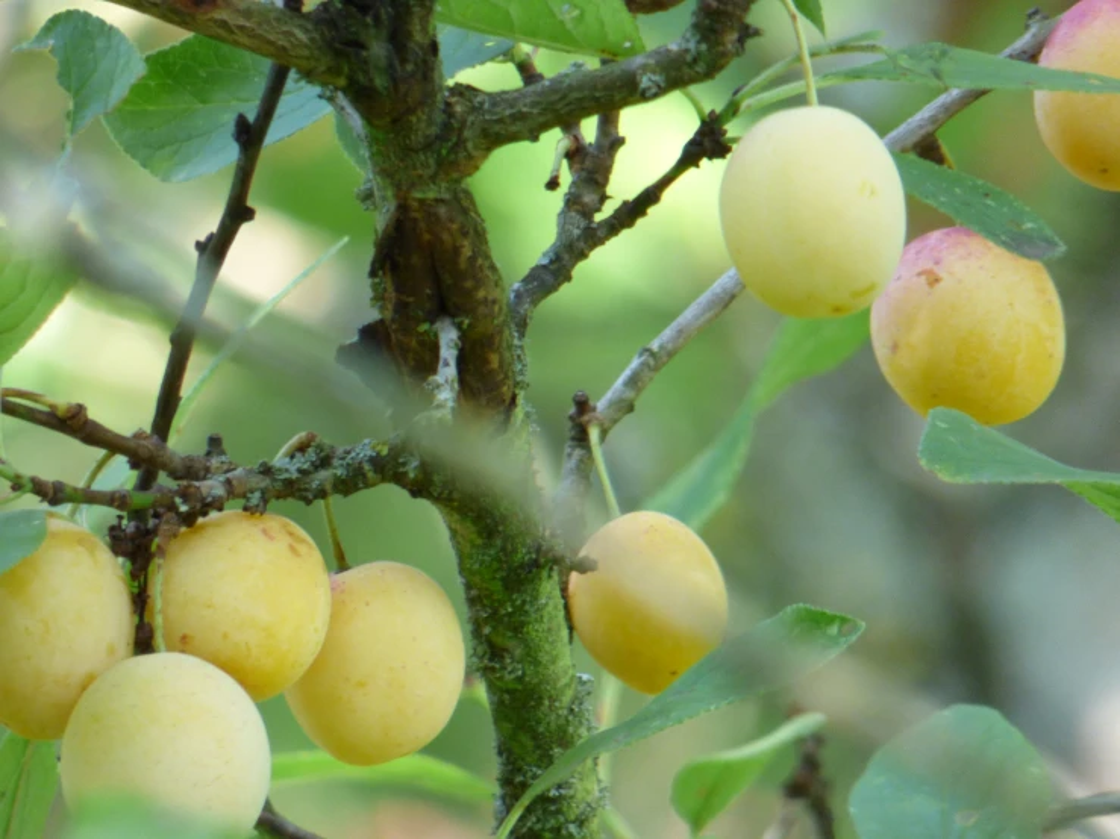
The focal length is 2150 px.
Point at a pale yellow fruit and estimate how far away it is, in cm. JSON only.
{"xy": [813, 212], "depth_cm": 27.4}
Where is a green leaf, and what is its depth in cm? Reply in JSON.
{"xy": [202, 108], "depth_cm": 37.3}
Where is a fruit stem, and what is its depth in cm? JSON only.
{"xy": [602, 470], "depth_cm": 35.3}
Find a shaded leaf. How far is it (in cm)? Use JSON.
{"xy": [716, 685], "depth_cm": 28.6}
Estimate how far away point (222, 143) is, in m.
0.37
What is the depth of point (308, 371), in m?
0.21
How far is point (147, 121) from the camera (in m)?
0.37
